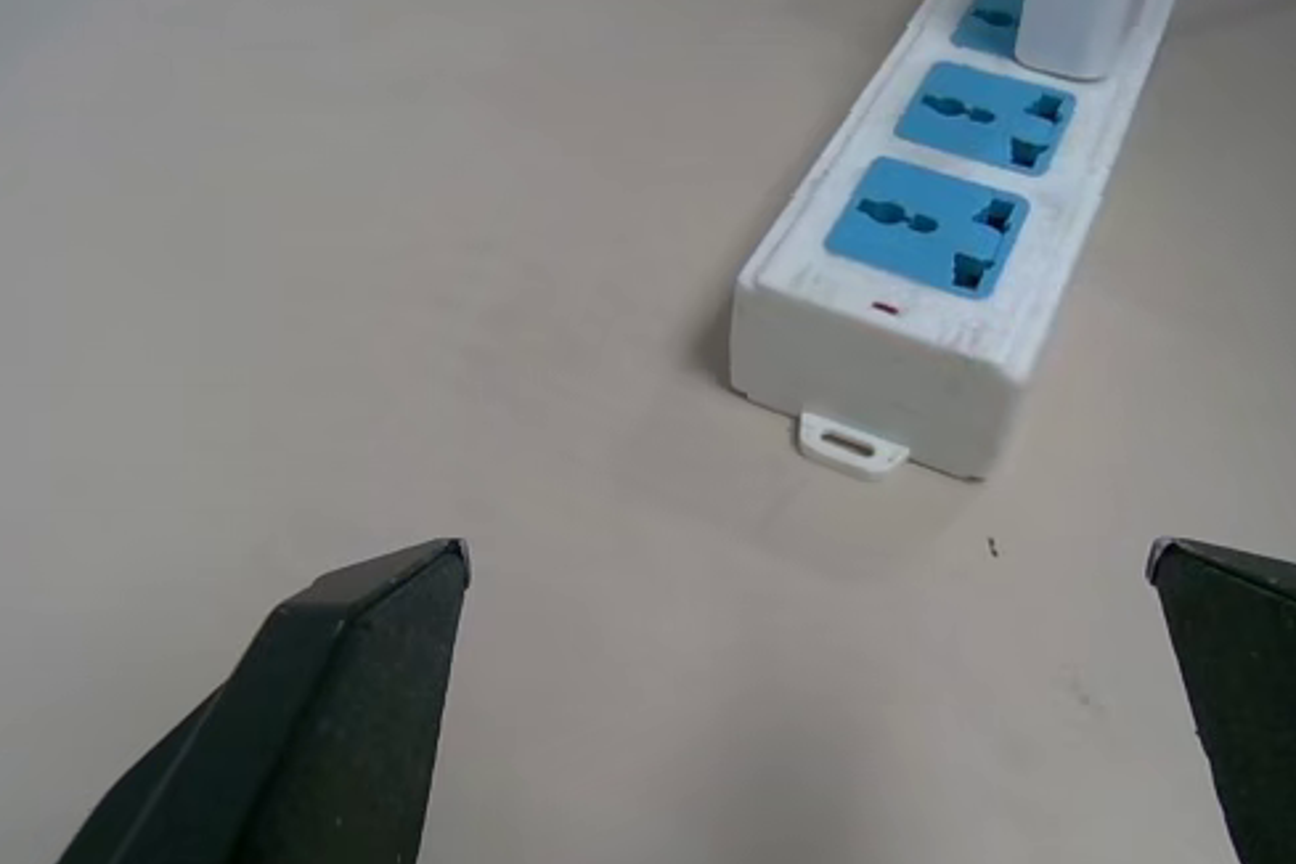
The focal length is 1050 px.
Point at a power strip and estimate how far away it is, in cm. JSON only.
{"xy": [899, 295], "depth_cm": 19.2}
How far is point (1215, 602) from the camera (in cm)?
9.1
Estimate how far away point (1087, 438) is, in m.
0.211
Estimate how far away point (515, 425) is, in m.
0.206
